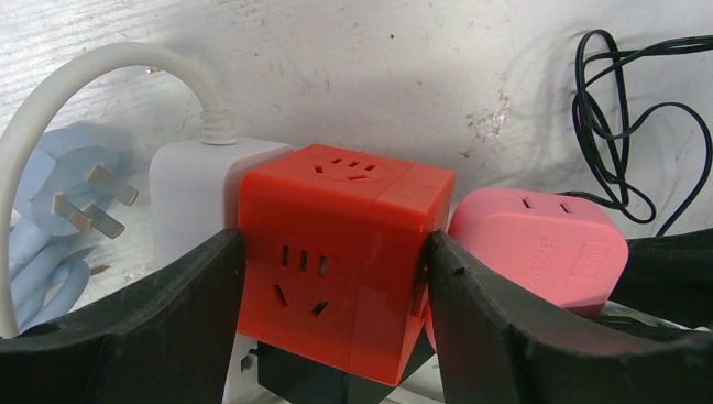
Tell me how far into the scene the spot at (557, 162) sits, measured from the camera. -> 259 mm from the camera.
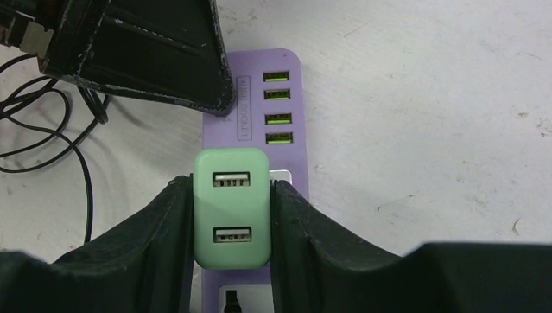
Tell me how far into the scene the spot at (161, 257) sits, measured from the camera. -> 87 mm from the camera.
